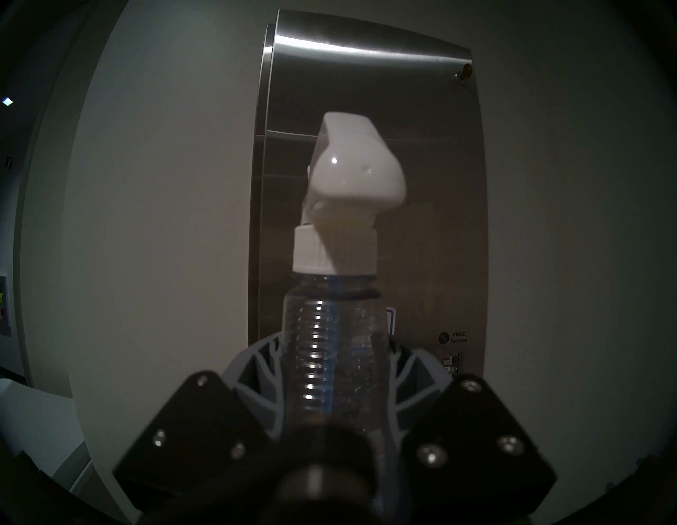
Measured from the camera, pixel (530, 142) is 43 centimetres away.
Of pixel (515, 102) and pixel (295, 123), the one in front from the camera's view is pixel (295, 123).
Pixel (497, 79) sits 41 centimetres from the camera.
